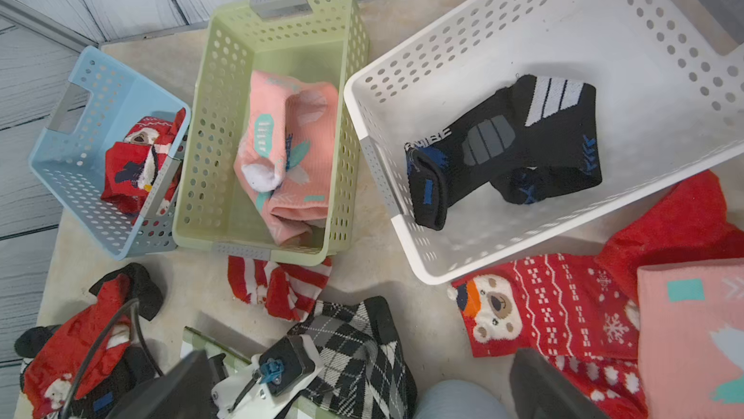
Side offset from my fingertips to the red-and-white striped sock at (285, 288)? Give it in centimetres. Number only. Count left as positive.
9.1

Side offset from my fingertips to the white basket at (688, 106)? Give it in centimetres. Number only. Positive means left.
-29.4

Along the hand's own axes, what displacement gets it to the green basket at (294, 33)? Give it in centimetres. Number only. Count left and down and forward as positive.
(10.0, -5.1, 41.9)

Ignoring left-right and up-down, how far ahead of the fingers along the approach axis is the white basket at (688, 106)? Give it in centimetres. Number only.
22.7

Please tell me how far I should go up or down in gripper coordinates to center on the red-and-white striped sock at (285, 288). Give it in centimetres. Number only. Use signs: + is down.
18.3

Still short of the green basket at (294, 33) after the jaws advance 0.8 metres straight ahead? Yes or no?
No

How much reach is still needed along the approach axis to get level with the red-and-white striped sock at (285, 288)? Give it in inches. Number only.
8.2

